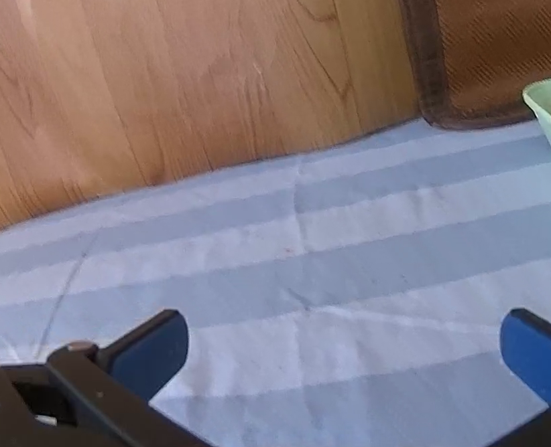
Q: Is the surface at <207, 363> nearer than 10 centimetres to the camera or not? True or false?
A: False.
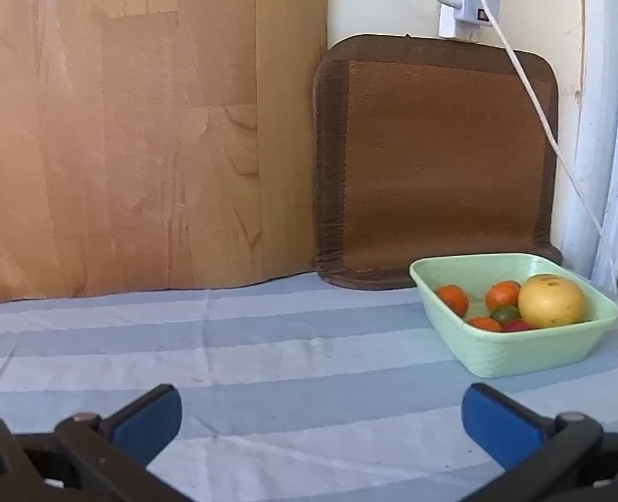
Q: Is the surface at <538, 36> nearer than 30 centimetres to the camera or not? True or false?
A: False.
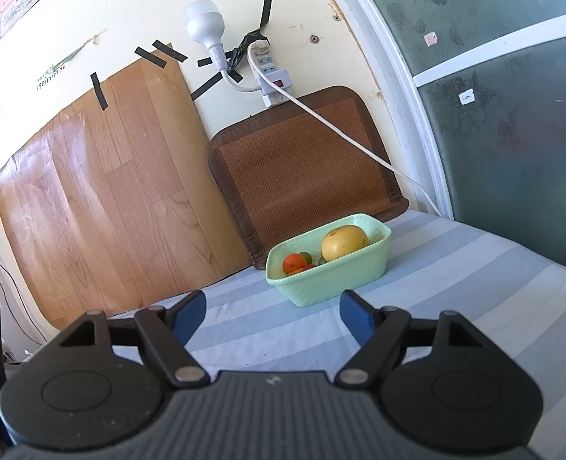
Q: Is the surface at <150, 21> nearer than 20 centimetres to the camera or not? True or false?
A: False.
